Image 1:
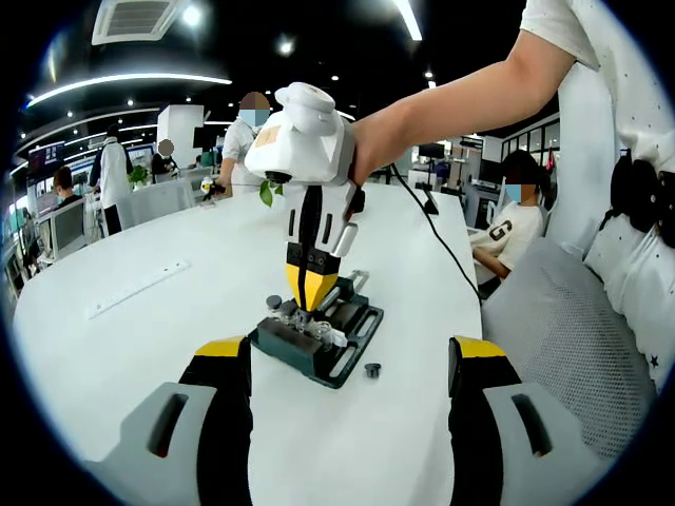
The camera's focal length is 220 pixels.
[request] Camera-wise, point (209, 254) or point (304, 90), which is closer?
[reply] Point (304, 90).
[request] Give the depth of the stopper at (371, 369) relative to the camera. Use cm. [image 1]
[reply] 21.8 centimetres.
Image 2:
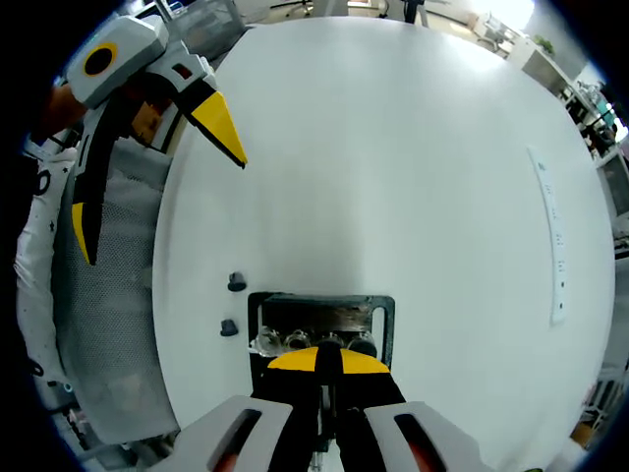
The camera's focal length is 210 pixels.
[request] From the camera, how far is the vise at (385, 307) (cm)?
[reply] 18.2 centimetres.
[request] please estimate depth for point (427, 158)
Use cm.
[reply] 20.2 centimetres.
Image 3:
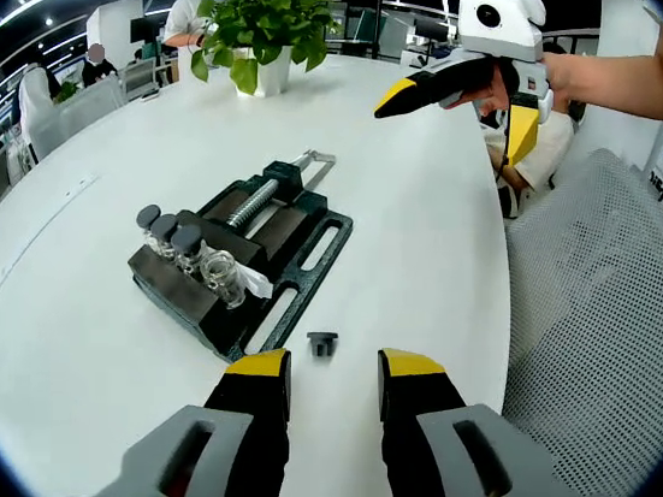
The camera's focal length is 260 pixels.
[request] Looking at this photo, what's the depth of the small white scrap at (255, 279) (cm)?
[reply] 13.3 centimetres.
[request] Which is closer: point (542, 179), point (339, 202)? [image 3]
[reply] Point (339, 202).
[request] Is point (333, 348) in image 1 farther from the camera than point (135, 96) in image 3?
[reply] No.
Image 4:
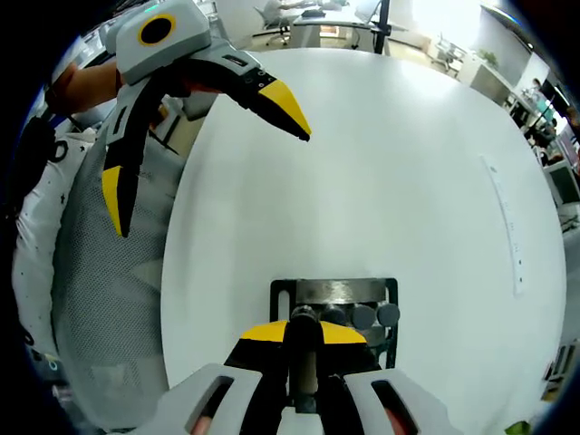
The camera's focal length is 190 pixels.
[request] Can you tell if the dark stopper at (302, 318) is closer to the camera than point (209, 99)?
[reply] Yes.
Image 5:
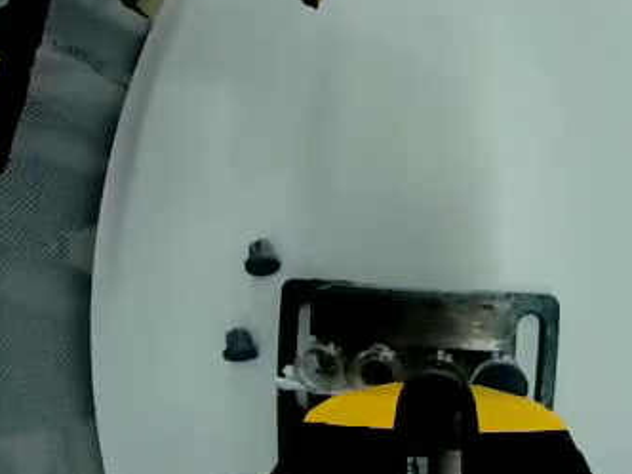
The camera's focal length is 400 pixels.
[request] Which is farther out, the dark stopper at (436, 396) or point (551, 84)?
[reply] Point (551, 84).
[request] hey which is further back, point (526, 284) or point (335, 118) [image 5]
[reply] Point (335, 118).
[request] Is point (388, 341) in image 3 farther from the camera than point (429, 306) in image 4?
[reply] No.
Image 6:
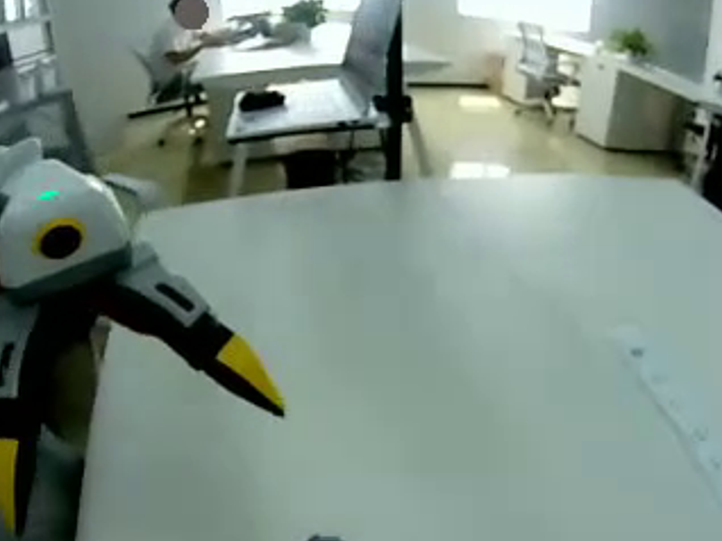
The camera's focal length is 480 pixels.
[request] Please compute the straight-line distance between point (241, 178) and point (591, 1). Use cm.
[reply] 434.4 centimetres.
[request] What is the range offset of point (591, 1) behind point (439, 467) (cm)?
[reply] 389.2 centimetres.
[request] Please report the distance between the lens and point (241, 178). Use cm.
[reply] 277.9 centimetres.
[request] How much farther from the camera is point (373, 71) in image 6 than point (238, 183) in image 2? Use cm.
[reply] 65.3 centimetres.
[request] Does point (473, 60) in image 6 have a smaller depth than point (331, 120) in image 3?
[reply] No.
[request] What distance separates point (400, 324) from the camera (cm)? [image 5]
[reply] 15.2 centimetres.
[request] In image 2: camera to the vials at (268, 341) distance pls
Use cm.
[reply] 14.2 centimetres.
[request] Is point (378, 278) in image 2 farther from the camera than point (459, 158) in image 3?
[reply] No.
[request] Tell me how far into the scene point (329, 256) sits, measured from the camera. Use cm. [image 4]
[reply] 21.0 centimetres.
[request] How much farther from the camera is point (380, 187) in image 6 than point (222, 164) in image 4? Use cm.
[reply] 57.8 centimetres.
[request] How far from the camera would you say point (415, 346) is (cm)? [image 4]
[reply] 16.9 centimetres.
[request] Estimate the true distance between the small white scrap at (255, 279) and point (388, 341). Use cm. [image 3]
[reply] 9.3 centimetres.
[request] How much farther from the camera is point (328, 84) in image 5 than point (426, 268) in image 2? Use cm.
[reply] 3.8 centimetres.
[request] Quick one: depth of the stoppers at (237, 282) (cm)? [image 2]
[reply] 18.6 centimetres.
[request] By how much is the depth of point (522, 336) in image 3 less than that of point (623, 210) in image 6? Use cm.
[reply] 66.4 centimetres.
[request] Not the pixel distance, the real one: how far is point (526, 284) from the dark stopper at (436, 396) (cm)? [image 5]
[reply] 9.3 centimetres.
